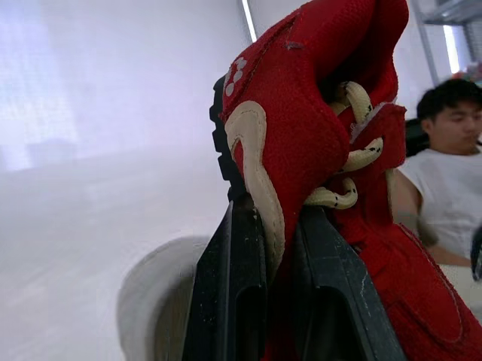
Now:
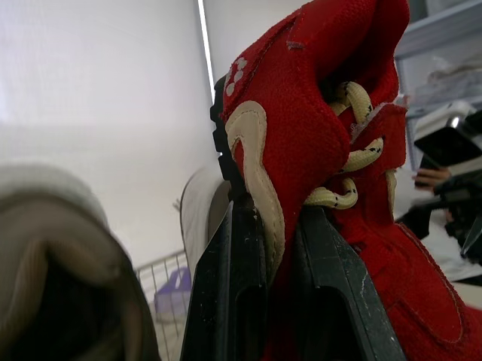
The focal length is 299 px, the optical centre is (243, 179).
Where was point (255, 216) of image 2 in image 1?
on the gripper
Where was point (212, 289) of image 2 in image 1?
on the gripper
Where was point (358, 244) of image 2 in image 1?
on the gripper
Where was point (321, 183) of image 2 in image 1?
on the gripper
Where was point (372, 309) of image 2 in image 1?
on the gripper
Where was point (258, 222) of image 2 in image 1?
on the gripper
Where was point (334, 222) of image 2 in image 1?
on the gripper
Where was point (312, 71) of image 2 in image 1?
on the gripper
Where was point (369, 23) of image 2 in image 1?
on the gripper
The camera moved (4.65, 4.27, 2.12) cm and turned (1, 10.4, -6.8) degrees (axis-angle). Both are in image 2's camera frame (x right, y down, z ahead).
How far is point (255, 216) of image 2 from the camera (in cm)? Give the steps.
Same point in image 1: it moves with the camera, so can't triangulate
Depth by eye ≈ 7.2 cm
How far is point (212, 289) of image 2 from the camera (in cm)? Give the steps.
Same point in image 1: it moves with the camera, so can't triangulate
Depth by eye ≈ 6.1 cm
